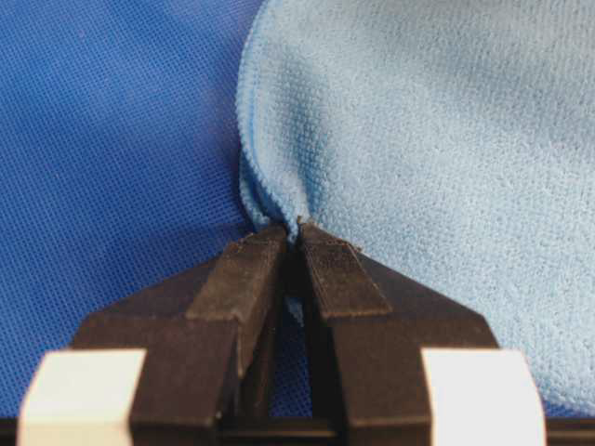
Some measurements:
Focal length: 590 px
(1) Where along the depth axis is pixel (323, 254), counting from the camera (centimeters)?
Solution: 12.5 centimeters
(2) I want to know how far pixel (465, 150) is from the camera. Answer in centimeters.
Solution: 16.1 centimeters
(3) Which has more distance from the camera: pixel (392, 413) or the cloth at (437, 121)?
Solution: the cloth at (437, 121)
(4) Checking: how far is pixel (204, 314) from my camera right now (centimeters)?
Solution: 8.8 centimeters
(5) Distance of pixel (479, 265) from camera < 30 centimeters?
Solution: yes
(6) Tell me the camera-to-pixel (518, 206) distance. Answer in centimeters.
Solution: 15.6 centimeters
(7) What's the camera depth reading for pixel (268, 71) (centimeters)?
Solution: 16.7 centimeters
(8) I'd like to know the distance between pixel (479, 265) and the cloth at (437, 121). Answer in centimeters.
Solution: 4.2 centimeters
